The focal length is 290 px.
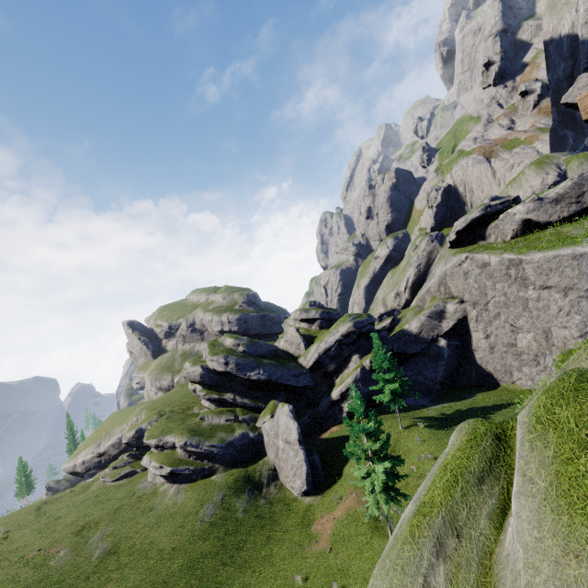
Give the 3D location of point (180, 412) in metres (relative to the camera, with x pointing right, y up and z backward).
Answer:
(-17.22, -18.06, -44.62)

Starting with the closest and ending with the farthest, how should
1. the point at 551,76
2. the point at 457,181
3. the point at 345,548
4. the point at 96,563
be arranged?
the point at 345,548 → the point at 96,563 → the point at 457,181 → the point at 551,76

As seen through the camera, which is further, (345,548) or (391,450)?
(391,450)

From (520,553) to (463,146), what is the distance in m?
84.5

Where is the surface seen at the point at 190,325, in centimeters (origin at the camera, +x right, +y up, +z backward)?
(-2446, -750, -6956)

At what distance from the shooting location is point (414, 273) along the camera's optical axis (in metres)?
54.3

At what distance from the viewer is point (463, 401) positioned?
118 ft

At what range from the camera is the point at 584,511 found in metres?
2.86

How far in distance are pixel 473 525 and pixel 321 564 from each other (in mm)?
24653

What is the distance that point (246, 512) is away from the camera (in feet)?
94.5

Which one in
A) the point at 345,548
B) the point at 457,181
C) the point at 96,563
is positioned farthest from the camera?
the point at 457,181

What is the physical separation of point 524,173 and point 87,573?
7317 centimetres

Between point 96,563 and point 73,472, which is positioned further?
point 73,472

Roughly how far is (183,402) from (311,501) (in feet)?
86.2

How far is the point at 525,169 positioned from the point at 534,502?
6138cm

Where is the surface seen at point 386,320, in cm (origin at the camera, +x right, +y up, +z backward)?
(1507, -428, -4800)

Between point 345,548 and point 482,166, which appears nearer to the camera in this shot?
point 345,548

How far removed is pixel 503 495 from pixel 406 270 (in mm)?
55190

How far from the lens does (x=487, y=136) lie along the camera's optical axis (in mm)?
67312

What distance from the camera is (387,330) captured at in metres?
46.4

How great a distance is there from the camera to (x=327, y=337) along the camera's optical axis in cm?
4053

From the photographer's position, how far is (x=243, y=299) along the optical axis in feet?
232

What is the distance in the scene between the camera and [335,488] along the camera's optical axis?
29.3m
